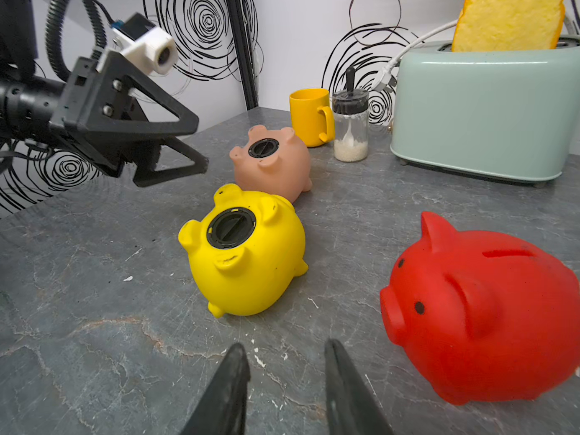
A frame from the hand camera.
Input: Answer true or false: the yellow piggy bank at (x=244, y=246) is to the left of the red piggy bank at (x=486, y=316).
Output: true
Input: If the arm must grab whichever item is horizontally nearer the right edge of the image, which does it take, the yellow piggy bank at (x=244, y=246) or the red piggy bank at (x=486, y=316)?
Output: the red piggy bank
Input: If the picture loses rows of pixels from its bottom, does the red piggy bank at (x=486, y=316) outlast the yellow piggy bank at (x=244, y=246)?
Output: no
